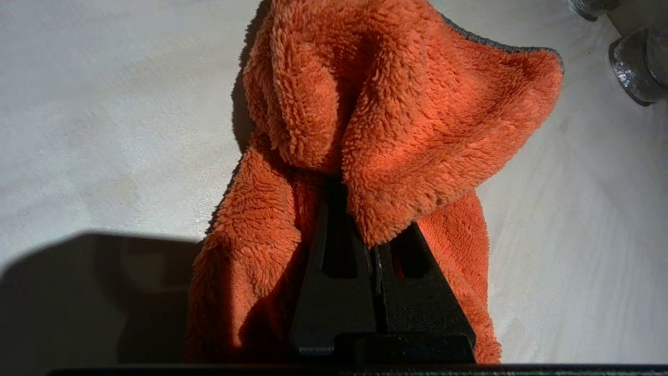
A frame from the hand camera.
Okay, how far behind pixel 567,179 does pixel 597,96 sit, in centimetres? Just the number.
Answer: 5.0
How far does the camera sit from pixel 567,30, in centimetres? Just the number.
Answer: 27.0
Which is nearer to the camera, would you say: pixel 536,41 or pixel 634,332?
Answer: pixel 634,332
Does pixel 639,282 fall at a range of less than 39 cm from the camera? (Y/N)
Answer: Y
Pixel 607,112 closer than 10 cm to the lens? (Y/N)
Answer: N
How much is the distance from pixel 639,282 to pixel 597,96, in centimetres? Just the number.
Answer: 14.1
